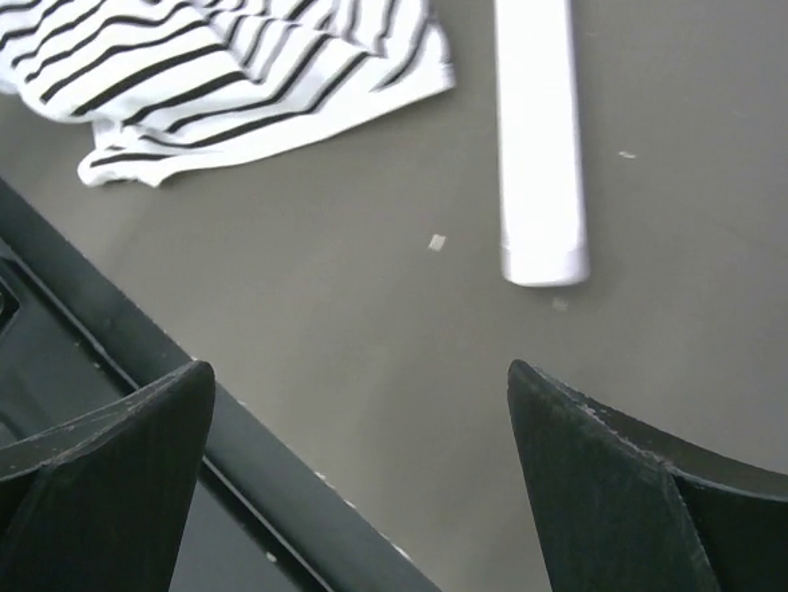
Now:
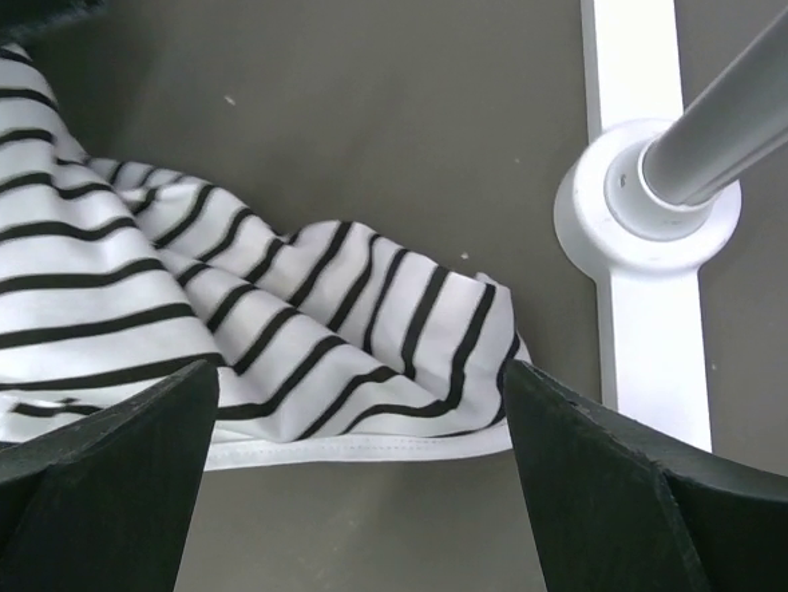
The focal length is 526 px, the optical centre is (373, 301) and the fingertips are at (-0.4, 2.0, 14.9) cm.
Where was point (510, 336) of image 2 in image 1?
[423, 6]
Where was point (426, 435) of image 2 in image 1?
[374, 88]
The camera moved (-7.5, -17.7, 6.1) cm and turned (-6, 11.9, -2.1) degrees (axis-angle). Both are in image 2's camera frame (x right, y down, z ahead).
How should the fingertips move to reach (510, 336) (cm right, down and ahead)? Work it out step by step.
Same point in image 1: (423, 6)
Lens distortion: small
Corrected for the turn = (423, 6) rotated by (6, -11.9, 2.1) degrees = (326, -71)
Disparity in y = -71 - 336 = -407 px
Pixels from centre = -71 - 301 = -372 px
Depth = (focal length * move down - pixels from centre * move ahead) / disparity = (526 * (-17.7) - (-372) * 6.1) / (-407) = (-9310.2 - (-2269.2)) / (-407) = -7041 / (-407) = 17.3 cm
Right of the camera = (x - centre x) * depth / focal length = (510 - 373) * 17.3 / 526 = 4.5 cm
Down from the camera = (y - centre y) * depth / focal length = (336 - 301) * 17.3 / 526 = 1.2 cm
From the fingertips = (right, down, depth) - fingertips = (4.5, 1.2, 17.3) - (-0.4, 2.0, 14.9) = (4.9, -0.8, 2.4) cm
Between the fingers? no
